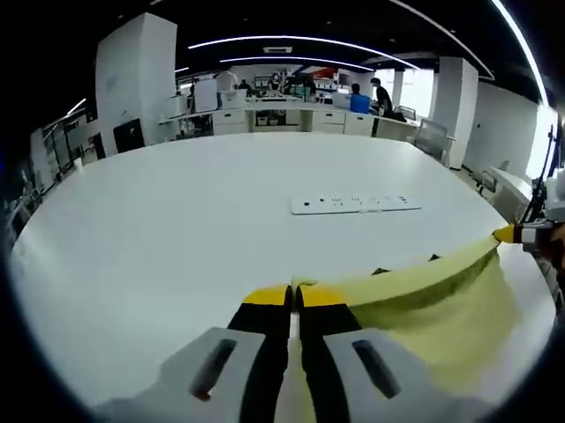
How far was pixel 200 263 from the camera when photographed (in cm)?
23.3

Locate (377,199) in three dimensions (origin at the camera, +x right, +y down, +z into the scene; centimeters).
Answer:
(19.0, -1.8, 38.0)

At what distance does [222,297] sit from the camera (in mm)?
193

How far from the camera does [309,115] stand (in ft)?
6.865

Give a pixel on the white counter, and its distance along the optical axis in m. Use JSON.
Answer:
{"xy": [177, 229], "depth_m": 0.286}

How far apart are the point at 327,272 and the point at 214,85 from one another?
2.201 m

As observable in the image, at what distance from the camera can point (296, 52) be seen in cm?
452.4

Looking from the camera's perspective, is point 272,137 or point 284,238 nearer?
point 284,238

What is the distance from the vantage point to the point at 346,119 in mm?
2000

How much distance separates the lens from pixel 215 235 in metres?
0.281

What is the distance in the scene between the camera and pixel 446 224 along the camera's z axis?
1.019 ft

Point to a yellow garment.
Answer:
[424, 304]

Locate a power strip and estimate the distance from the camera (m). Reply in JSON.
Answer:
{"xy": [356, 204], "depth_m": 0.360}

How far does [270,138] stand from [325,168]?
34.0cm

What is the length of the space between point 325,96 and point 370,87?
2016 mm

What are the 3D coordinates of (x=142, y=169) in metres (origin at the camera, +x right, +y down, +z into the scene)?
(-0.562, -0.144, 0.529)

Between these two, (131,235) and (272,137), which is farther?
(272,137)

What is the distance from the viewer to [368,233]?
0.295m

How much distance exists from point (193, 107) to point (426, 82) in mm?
5468
